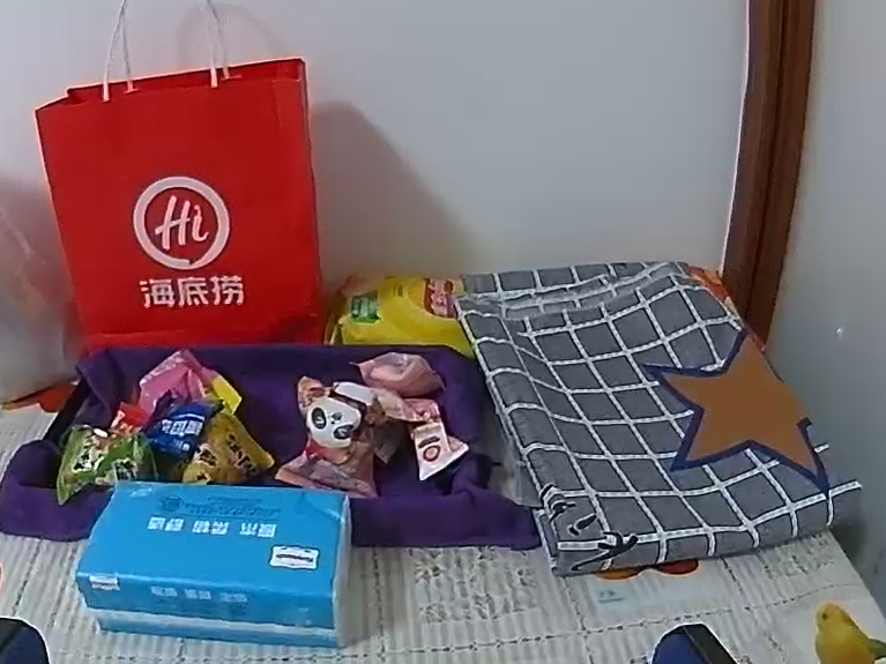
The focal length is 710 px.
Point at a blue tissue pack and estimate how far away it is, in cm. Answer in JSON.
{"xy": [178, 561], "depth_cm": 39.3}
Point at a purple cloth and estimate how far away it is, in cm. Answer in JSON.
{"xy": [448, 509], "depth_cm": 46.1}
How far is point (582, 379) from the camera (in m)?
0.583
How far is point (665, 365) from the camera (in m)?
0.587
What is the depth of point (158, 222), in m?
0.576
